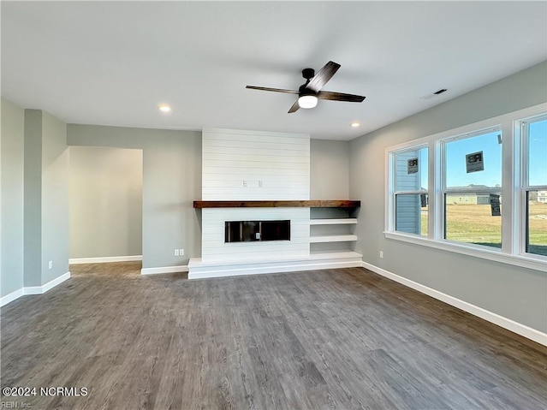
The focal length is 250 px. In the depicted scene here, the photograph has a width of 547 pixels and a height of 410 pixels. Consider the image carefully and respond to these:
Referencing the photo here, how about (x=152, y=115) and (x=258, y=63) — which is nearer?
(x=258, y=63)

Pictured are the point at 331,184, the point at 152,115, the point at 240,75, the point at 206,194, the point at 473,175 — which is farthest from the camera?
the point at 331,184

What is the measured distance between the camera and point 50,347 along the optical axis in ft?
7.60

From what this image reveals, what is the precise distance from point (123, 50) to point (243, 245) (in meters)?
3.51

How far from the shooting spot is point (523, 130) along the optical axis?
2607 millimetres

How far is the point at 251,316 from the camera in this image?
2.97m

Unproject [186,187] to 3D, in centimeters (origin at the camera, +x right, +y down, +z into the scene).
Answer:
(-170, -33, 487)

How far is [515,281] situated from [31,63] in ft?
17.3

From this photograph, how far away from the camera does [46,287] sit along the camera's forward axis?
3.78 metres

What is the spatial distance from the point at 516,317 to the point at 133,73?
4684mm

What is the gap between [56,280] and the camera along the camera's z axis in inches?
159

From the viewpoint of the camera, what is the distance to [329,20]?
1.81 meters

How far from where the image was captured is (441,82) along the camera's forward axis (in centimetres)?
280

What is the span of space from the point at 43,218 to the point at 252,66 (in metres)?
3.81

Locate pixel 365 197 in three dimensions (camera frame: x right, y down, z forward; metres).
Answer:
(1.89, -0.16, 5.13)

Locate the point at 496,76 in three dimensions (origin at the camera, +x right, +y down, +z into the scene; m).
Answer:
(2.38, -1.37, 2.66)

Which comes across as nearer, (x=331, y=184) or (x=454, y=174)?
(x=454, y=174)

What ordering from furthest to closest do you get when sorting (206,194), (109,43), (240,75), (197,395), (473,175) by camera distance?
(206,194), (473,175), (240,75), (109,43), (197,395)

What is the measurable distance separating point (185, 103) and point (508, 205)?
4.04 meters

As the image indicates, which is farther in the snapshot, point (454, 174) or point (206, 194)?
point (206, 194)

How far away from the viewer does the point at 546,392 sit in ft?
5.82

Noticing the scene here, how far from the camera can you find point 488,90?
2857 millimetres

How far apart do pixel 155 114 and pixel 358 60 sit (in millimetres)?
3038
